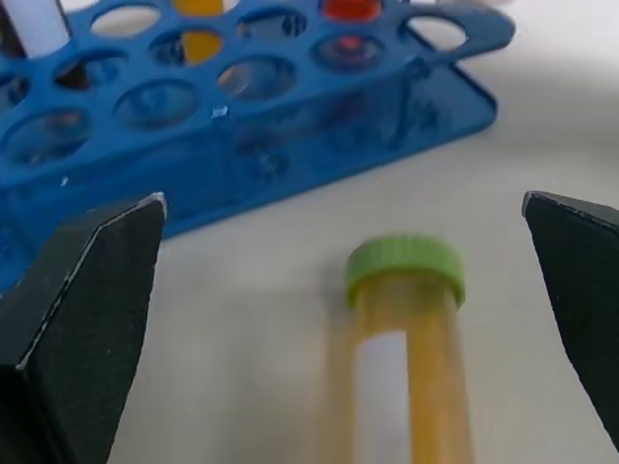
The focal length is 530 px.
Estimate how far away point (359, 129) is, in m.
0.225
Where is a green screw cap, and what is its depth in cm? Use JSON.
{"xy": [397, 254], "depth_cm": 14.6}
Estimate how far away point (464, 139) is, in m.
0.223
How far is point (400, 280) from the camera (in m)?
0.145
